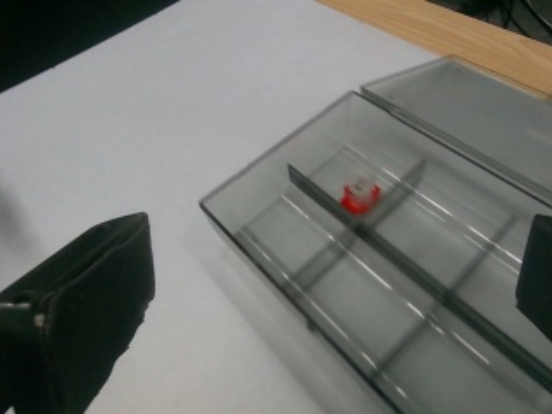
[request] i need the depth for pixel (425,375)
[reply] Somewhere near 17.9cm.
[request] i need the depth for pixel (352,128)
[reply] Somewhere near 25.5cm.
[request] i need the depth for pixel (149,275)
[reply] Somewhere near 8.6cm.
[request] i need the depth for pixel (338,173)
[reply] Somewhere near 25.5cm.
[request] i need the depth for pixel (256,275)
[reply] Somewhere near 22.5cm.
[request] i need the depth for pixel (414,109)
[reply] Somewhere near 28.1cm.
